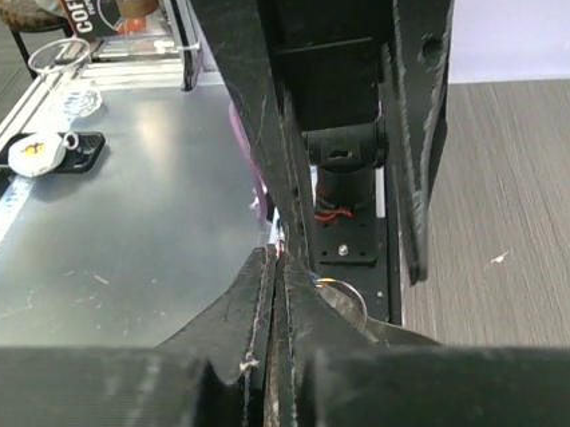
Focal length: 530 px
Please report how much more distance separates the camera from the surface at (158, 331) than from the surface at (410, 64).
About 34 centimeters.
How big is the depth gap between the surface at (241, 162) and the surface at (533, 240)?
About 14 centimeters.
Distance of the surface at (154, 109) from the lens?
About 79 centimeters.
